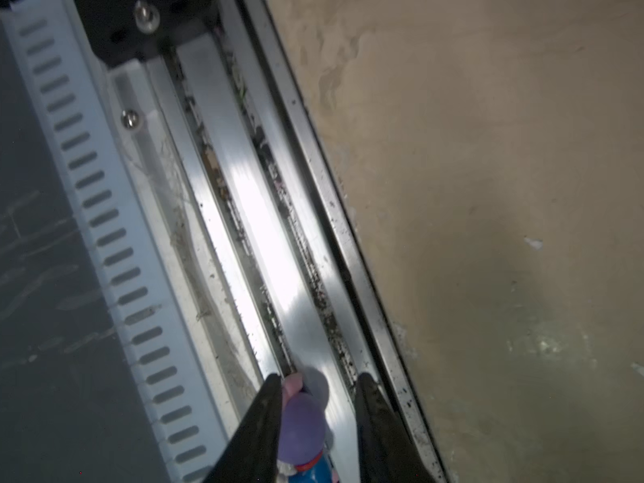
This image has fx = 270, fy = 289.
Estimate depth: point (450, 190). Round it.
14 centimeters
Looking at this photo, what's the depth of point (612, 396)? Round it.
14 centimeters
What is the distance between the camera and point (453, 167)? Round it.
14 centimeters
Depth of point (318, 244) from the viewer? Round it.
15 centimeters
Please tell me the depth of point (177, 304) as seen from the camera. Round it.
15 centimeters
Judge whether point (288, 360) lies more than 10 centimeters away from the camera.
yes
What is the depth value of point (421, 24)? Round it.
14 centimeters
